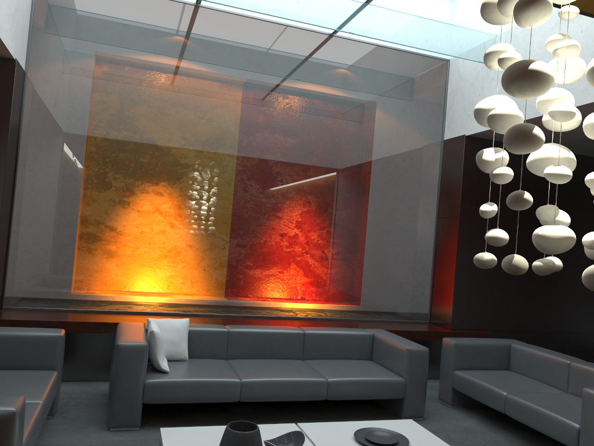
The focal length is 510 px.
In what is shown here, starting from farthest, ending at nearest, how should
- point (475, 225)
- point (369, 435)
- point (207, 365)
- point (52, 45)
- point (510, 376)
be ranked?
point (475, 225) → point (52, 45) → point (510, 376) → point (207, 365) → point (369, 435)

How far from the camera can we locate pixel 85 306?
543cm

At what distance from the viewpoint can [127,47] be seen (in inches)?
219

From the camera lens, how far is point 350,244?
6.39 m

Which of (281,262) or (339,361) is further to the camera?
(281,262)

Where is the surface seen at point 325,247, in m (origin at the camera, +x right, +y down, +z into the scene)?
(0.35, 0.30, 6.29)

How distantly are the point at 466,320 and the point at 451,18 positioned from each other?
3544 mm

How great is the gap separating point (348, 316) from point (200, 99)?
313 centimetres

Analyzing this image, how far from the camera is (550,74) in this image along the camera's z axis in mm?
1497

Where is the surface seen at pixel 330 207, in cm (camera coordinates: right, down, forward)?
(42, -19, 631)

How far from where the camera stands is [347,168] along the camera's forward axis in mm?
6379

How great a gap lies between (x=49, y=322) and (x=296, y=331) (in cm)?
233

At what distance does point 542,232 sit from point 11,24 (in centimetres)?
477

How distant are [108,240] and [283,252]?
1.96 meters

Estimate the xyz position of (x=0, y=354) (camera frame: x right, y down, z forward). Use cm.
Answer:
(-224, 99, 388)

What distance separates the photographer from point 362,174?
645cm

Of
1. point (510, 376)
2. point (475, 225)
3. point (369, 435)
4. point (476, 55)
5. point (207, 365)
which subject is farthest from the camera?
point (475, 225)

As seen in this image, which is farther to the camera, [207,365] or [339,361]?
[339,361]

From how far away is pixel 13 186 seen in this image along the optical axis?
5.18m

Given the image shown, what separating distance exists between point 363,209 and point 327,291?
112 centimetres

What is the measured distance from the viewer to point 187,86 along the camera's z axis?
18.9 ft

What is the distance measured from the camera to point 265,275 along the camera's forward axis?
19.8 ft

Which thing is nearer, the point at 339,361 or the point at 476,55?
the point at 339,361
